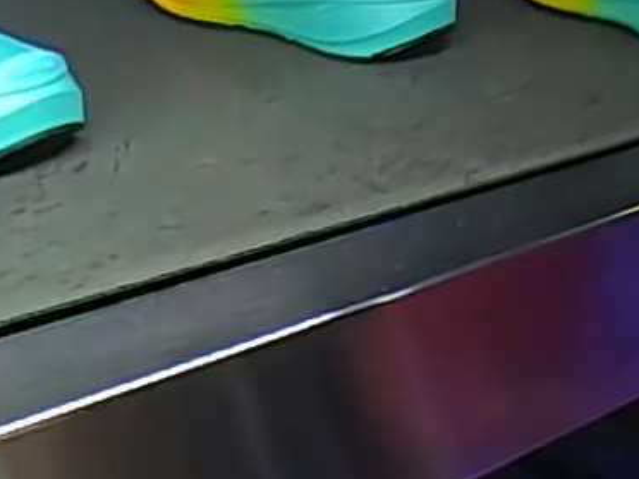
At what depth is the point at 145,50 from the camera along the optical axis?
0.569 metres

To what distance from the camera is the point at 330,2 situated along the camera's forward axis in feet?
1.824

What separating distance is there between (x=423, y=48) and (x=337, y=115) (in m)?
0.109

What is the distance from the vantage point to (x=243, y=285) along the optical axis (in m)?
0.339

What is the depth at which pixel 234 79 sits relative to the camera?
0.531 metres

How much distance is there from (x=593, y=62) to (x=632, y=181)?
0.572ft

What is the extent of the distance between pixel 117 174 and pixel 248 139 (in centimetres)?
5.9

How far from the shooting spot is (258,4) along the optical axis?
1.888ft

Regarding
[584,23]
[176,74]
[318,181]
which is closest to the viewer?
[318,181]

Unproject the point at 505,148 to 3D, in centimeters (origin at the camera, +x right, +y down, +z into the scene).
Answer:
(7.8, -3.8, 45.3)

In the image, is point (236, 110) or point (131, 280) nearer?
point (131, 280)

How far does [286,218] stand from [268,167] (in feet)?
0.151

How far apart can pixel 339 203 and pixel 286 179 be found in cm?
2.9

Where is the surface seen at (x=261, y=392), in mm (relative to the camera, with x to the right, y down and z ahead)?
(-38, 103, 736)

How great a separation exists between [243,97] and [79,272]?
6.83 inches

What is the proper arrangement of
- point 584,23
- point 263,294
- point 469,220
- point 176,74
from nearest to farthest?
point 263,294 < point 469,220 < point 176,74 < point 584,23

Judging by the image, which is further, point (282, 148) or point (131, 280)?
point (282, 148)

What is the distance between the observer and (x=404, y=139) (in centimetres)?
46.5

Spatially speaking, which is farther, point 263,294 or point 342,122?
point 342,122

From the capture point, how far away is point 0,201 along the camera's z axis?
407 mm

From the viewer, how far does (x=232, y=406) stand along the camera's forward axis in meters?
0.730

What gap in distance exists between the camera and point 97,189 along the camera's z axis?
416 millimetres

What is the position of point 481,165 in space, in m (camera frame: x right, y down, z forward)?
(0.066, -0.030, 0.438)
